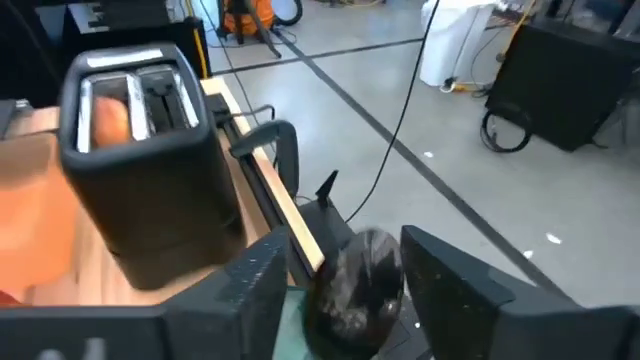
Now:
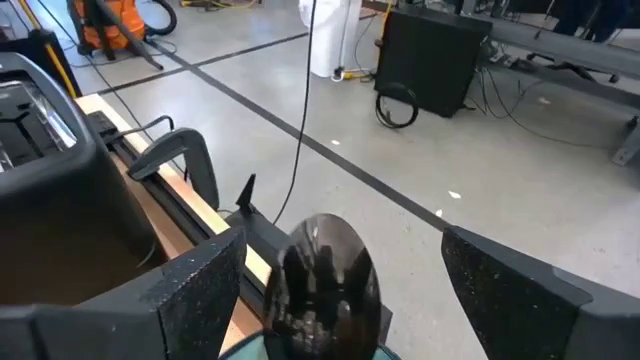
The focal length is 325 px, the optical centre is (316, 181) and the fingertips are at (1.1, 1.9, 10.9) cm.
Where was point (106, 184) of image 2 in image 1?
[210, 159]
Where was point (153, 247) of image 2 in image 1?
[234, 215]
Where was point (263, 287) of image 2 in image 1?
[312, 271]
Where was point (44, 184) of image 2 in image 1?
[168, 151]
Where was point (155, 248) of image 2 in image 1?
[235, 216]
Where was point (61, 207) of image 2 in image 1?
[177, 169]
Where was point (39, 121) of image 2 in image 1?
[176, 100]
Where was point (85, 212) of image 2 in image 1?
[191, 176]
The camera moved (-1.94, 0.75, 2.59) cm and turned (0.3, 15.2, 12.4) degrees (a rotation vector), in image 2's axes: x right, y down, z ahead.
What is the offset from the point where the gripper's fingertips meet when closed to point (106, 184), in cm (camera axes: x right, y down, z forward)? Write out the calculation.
Same point in image 1: (210, 159)
Lens distortion: small
Without the rotation = (210, 159) rotated by (-0.3, -15.2, -12.4) degrees = (101, 194)
Shift in y = 194 − 184 = 10 px
Pixels from centre = 194 − 181 = 13 px
Depth = (focal length × move down − pixels from centre × move ahead) / shift = (325 × 0.75 − 13 × 2.59) / 10 = (243.75 − 33.67) / 10 = 210.08 / 10 = 21.0 cm
Right of the camera = (x − centre x) × depth / focal length = (106 − 316) × 21.0 / 325 = -13.6 cm
Down from the camera = (y − centre y) × depth / focal length = (184 − 181) × 21.0 / 325 = 0.2 cm
Offset = (right, down, depth) − fingertips = (-13.6, 0.2, 21.0) − (1.1, 1.9, 10.9) = (-14.7, -1.7, 10.1) cm
Between the fingers? no
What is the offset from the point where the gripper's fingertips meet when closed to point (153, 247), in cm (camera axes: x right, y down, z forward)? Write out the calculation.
Same point in image 1: (234, 215)
Lens distortion: small
Without the rotation = (234, 215) rotated by (-0.3, -15.2, -12.4) degrees = (145, 249)
Shift in x = 145 − 153 = -8 px, too small to triangulate
Depth ≈ 25.9 cm
Right of the camera = (x − centre x) × depth / focal length = (153 − 316) × 25.9 / 325 = -13.0 cm
Down from the camera = (y − centre y) × depth / focal length = (247 − 181) × 25.9 / 325 = 5.3 cm
Offset = (right, down, depth) − fingertips = (-13.0, 5.3, 25.9) − (1.1, 1.9, 10.9) = (-14.1, 3.4, 15.0) cm
Between the fingers? no
